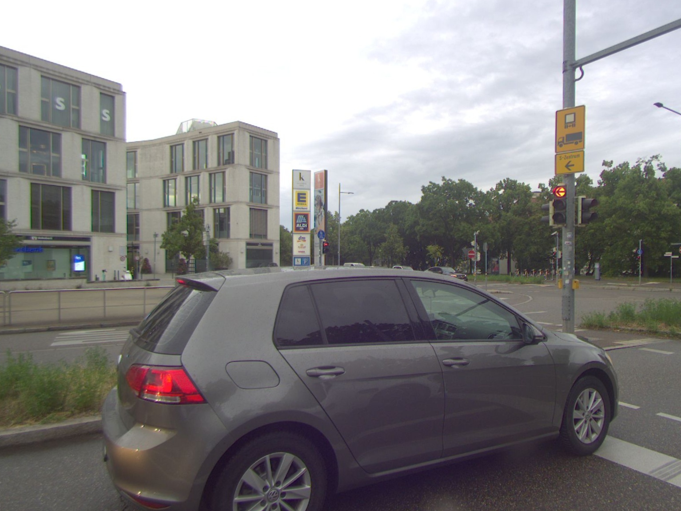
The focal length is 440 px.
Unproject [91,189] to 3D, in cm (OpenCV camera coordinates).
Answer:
(-2073, -533, 3726)

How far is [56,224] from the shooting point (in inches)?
1377

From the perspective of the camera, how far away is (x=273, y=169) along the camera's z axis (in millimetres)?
52767

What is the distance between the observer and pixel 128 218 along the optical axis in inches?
2397

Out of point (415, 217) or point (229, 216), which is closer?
point (229, 216)

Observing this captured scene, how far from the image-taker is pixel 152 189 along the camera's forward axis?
56262 millimetres

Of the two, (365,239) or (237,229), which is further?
(365,239)

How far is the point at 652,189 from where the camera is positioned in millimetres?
46149

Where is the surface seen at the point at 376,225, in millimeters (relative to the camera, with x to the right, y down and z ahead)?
(6239, -4923, 74712)

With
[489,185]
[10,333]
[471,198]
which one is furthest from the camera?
[489,185]

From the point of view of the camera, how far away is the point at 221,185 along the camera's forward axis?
50.4 meters

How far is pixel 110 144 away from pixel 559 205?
162 feet

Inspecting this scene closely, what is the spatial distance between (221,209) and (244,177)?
645cm

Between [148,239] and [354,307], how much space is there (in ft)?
193

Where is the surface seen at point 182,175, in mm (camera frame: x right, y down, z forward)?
(-19019, -9298, 53470)

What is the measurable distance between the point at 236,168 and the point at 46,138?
708 inches

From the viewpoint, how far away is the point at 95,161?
132ft

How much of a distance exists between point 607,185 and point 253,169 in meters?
46.6

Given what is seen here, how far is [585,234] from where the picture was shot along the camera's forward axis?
1998 inches

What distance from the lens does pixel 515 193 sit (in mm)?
72735

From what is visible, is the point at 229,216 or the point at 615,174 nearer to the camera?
the point at 229,216

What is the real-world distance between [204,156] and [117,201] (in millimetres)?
15203

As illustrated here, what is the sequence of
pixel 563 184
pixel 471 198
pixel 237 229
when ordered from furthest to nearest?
1. pixel 471 198
2. pixel 563 184
3. pixel 237 229
